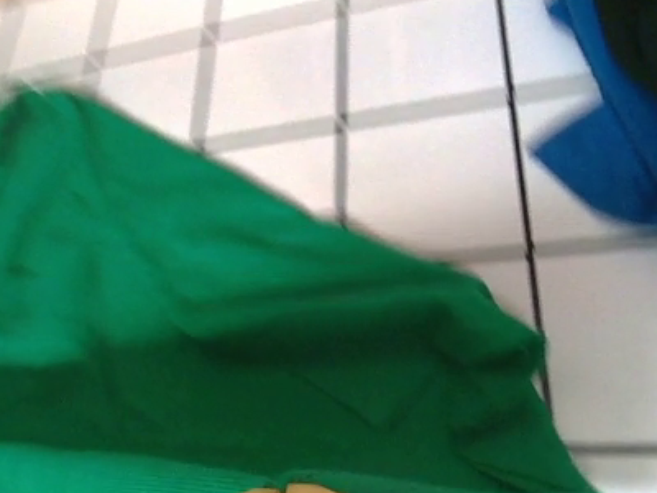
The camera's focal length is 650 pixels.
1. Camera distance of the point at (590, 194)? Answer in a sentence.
Measured from the camera, the point at (590, 194) is 34.4 centimetres away.
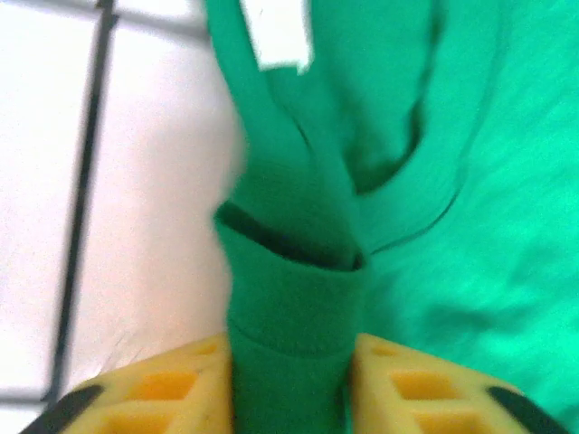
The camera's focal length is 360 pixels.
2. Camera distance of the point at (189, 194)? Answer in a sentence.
Measured from the camera, the point at (189, 194) is 9.4 centimetres away.
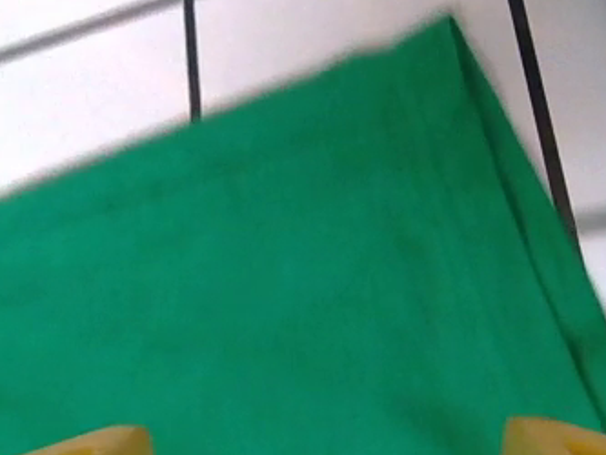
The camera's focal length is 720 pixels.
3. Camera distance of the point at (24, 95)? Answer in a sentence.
Measured from the camera, the point at (24, 95) is 25.1 centimetres away.
